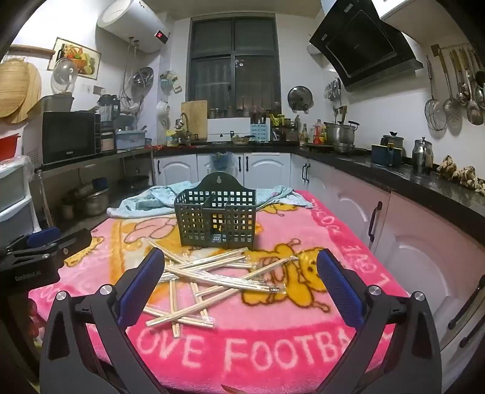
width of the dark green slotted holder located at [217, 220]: 17.6 cm.
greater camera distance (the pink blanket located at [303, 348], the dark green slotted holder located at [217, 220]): The dark green slotted holder.
